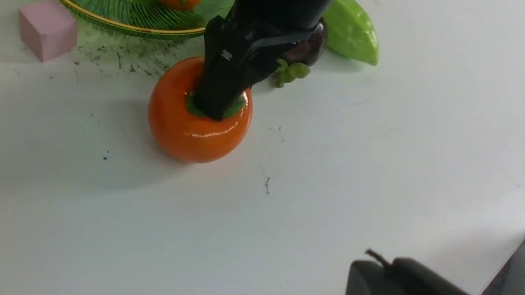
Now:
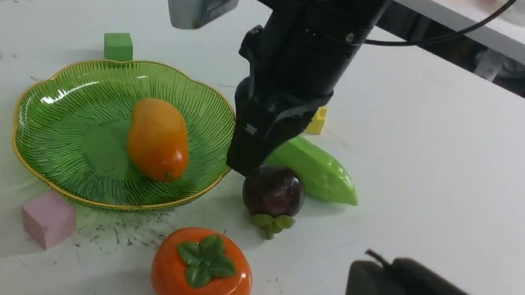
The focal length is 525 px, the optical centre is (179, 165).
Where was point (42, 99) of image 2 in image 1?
out of view
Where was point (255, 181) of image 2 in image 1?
hidden
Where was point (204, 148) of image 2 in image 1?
out of view
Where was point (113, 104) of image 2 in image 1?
out of view
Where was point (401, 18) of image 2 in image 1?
out of view
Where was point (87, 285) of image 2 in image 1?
[84, 105]
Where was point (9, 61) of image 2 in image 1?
out of view
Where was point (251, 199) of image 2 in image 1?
hidden
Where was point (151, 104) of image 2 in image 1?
out of view
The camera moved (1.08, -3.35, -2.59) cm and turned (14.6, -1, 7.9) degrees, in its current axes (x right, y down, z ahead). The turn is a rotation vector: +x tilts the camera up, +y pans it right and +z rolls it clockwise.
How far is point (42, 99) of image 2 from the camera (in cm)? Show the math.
Match in image 1: out of view, so can't triangulate
Depth ≈ 58.7 cm
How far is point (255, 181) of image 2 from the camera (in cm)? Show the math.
Match in image 1: hidden, so can't triangulate
Depth ≈ 51.0 cm
